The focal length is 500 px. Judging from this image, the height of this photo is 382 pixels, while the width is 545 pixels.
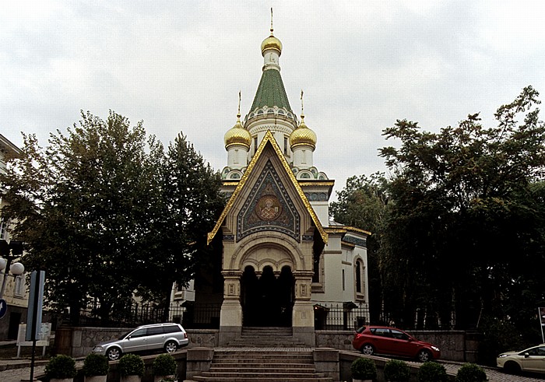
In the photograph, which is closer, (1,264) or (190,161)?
(1,264)

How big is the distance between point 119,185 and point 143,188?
1114 mm

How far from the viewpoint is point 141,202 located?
2236 centimetres

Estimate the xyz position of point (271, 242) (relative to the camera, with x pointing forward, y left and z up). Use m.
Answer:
(21.64, 0.05, -2.23)

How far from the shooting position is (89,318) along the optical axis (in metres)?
23.0

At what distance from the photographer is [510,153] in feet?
71.0

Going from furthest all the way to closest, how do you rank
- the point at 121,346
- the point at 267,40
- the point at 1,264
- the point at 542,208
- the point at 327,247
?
the point at 267,40, the point at 327,247, the point at 542,208, the point at 121,346, the point at 1,264

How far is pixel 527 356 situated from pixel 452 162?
27.9 feet

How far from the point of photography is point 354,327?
83.7 feet

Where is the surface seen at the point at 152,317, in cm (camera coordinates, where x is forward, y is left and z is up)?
(2380, 574, -606)

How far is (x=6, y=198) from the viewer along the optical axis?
23250 millimetres

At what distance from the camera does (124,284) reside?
2069 cm

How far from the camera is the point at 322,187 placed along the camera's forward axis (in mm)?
32625

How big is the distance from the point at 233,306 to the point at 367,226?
78.7 feet

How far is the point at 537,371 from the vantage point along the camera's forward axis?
16.7 meters

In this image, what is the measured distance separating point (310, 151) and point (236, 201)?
13589mm

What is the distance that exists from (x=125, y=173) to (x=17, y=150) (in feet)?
31.6

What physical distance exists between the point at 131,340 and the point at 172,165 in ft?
32.7

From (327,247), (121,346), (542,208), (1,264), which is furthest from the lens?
(327,247)

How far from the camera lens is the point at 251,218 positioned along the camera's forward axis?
72.3 ft

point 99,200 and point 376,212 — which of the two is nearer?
point 99,200

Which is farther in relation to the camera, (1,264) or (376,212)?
(376,212)

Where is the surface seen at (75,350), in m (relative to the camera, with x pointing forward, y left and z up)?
(18.73, 7.42, -6.00)
